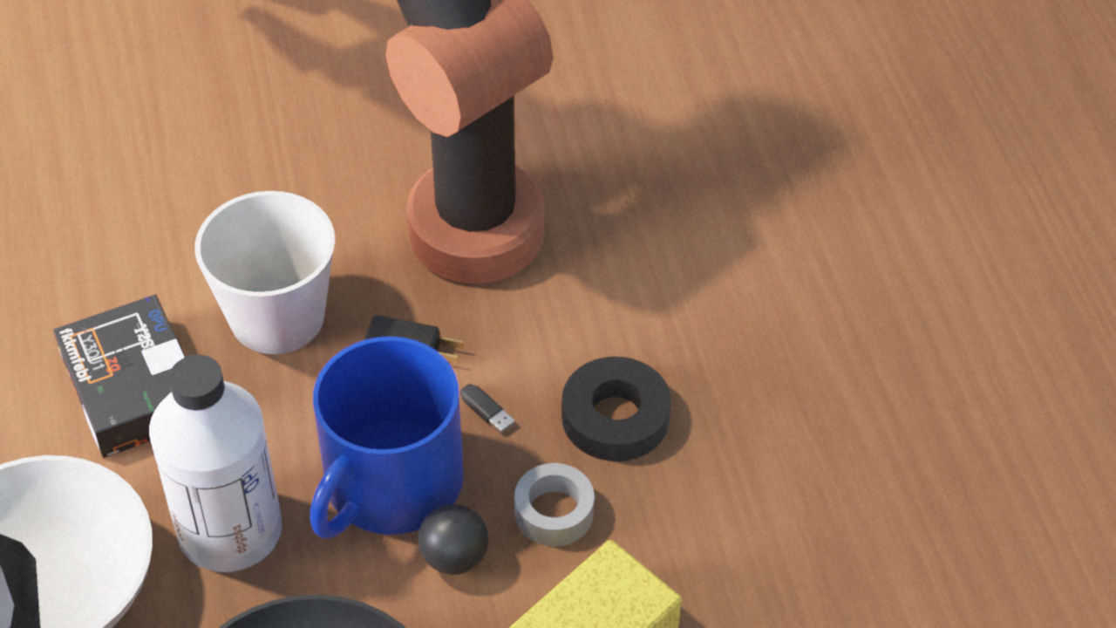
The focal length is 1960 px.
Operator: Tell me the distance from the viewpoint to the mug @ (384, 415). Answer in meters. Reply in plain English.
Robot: It's roughly 1.27 m from the lens.
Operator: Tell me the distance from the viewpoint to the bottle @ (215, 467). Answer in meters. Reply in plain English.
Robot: It's roughly 1.12 m from the lens.
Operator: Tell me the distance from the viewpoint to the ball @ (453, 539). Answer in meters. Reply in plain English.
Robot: It's roughly 1.17 m from the lens.
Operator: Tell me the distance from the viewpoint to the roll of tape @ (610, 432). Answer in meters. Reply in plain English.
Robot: It's roughly 1.25 m from the lens.
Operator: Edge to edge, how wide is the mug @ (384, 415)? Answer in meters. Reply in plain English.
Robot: Roughly 0.09 m.
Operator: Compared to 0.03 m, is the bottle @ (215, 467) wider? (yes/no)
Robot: yes
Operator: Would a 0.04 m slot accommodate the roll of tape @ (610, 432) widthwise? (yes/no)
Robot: no
